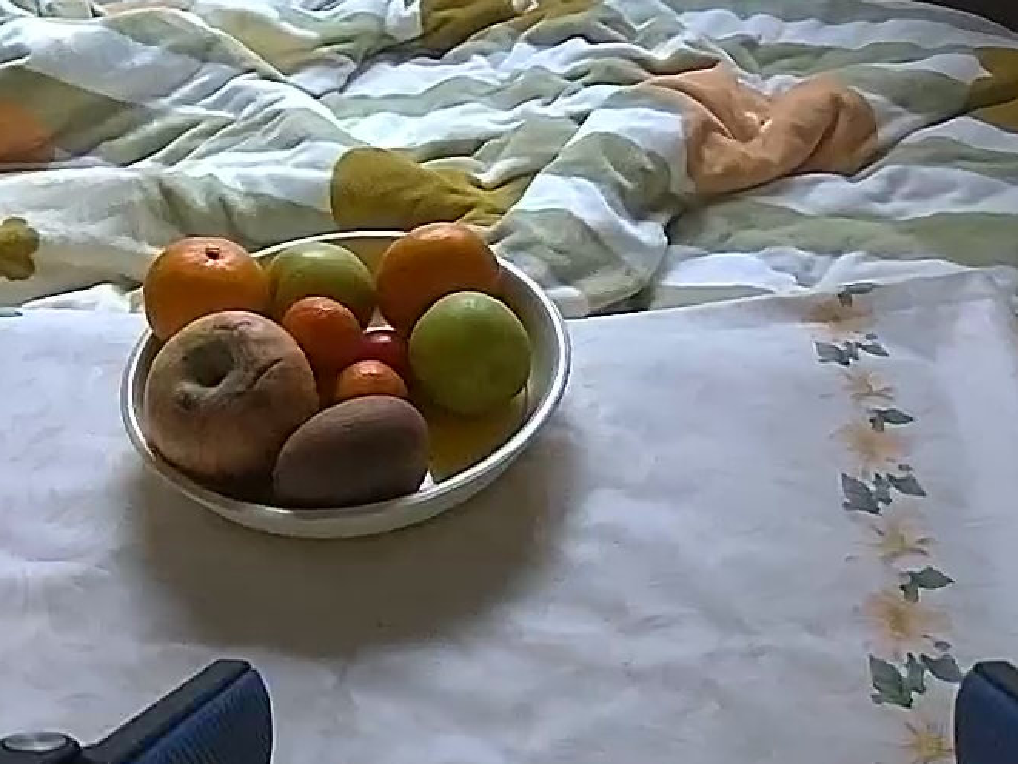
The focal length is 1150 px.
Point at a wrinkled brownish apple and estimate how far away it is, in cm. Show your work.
Position in the image: (228, 396)
Opposite edges: (173, 467), (277, 326)
Apparent size = √((277 − 173)² + (467 − 326)²) = 175 px
Physical size ≈ 7.0 cm
Distance from the camera = focal length × physical size / apparent size = 1150 × 7.0 / 175 = 46.0 cm
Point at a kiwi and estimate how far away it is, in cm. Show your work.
Position in the image: (351, 450)
Opposite edges: (279, 452), (427, 452)
Apparent size = 427 − 279 = 148 px
Physical size ≈ 5.7 cm
Distance from the camera = focal length × physical size / apparent size = 1150 × 5.7 / 148 = 44.3 cm
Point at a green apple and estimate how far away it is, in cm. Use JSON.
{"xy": [470, 350], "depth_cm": 48.3}
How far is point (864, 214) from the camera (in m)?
1.004
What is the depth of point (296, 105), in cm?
104.4
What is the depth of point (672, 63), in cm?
114.6
